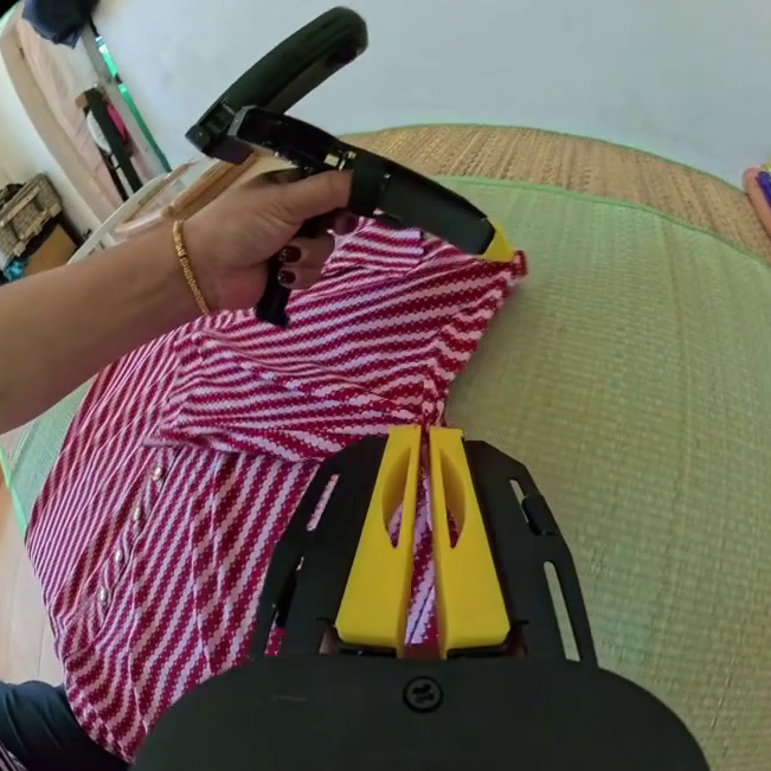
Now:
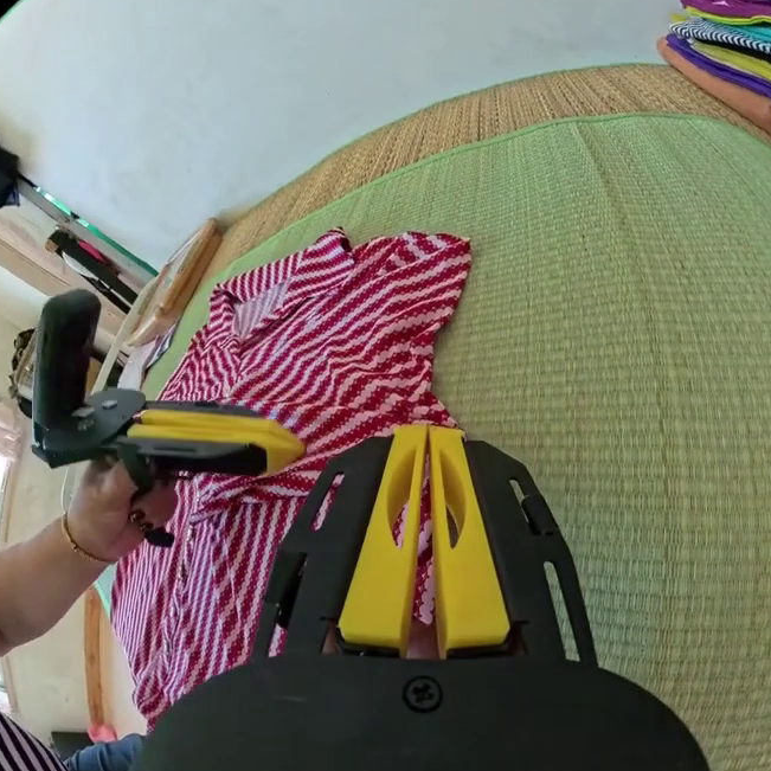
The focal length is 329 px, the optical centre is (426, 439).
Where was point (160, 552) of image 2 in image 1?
[109, 479]
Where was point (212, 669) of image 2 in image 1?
[169, 638]
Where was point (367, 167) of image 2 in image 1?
[446, 158]
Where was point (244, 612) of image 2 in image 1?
[228, 583]
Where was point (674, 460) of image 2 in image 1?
[677, 533]
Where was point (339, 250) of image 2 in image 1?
[413, 236]
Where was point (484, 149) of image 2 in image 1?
[573, 201]
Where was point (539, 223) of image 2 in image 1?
[614, 300]
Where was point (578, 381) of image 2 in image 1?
[622, 452]
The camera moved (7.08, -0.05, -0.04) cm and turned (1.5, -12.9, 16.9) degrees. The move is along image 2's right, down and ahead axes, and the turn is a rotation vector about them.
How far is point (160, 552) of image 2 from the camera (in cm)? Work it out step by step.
In image 1: (109, 479)
Lens distortion: too large to triangulate
Depth by eye: about 25.7 cm
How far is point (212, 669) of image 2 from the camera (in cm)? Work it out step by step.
In image 1: (169, 638)
Lens distortion: too large to triangulate
Depth by eye: about 17.4 cm
